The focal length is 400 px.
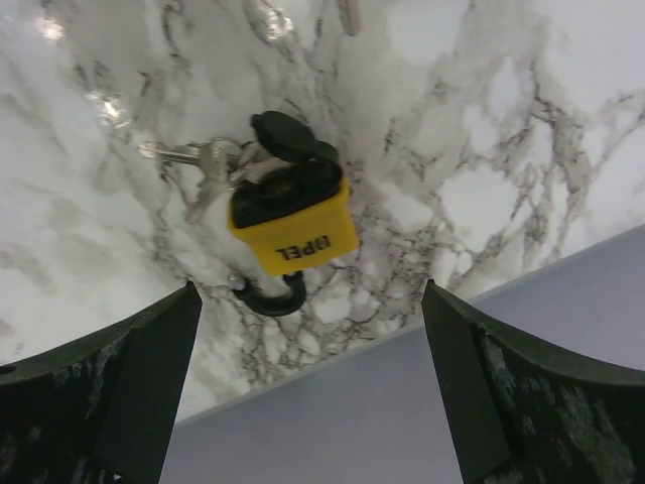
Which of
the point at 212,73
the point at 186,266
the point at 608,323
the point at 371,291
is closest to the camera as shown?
the point at 212,73

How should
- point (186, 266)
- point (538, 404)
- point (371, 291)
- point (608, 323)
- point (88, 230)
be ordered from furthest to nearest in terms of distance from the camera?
point (608, 323)
point (371, 291)
point (186, 266)
point (88, 230)
point (538, 404)

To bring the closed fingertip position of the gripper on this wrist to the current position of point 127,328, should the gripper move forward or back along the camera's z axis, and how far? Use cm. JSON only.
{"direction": "back", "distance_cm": 4.7}

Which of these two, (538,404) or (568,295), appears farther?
(568,295)

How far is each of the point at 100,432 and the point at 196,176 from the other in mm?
104

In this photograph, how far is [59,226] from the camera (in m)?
0.162

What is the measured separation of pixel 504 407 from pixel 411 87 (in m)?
0.125

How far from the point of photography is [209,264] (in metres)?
0.191

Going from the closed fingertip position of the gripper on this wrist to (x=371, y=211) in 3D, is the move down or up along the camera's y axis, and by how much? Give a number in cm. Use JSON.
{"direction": "up", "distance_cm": 3.6}

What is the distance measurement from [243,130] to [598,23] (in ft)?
0.500

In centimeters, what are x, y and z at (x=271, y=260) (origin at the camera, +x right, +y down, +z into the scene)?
(-2.2, 0.7, 16.6)

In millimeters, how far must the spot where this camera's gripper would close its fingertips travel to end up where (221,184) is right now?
61

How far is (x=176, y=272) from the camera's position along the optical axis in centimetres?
18.9

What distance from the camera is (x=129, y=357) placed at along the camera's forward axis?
0.097 meters

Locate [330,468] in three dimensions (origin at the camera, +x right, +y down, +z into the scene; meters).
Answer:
(0.003, 0.145, 0.254)

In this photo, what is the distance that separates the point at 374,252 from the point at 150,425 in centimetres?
13.4

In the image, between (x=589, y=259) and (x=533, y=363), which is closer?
(x=533, y=363)

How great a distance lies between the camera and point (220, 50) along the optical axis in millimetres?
137

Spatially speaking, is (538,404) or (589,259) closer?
(538,404)

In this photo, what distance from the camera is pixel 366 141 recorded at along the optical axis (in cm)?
17.0

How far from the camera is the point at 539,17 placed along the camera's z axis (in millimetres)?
155

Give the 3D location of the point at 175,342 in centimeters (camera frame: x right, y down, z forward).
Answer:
(-4.8, 3.2, 12.7)

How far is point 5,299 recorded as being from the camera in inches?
6.97

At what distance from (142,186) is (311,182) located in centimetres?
7.1

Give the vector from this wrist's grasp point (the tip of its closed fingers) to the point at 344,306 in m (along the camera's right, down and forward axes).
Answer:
(0.017, 0.016, 0.081)

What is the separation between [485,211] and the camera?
0.690ft

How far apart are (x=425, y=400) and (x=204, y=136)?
0.214 metres
